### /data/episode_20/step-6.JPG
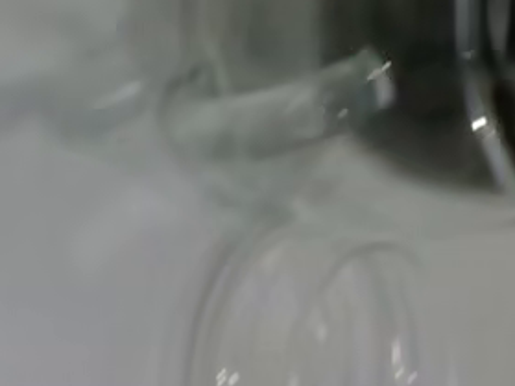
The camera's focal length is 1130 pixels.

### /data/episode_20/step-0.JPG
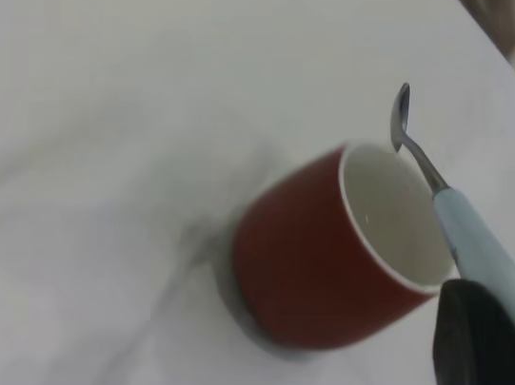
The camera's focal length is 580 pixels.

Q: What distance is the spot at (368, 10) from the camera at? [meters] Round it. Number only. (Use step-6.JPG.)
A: 0.22
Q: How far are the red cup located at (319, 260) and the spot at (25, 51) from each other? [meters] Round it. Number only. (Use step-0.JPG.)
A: 0.18
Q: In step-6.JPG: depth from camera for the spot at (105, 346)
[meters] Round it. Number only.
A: 0.25
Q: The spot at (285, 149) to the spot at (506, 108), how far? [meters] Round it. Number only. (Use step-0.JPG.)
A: 0.40
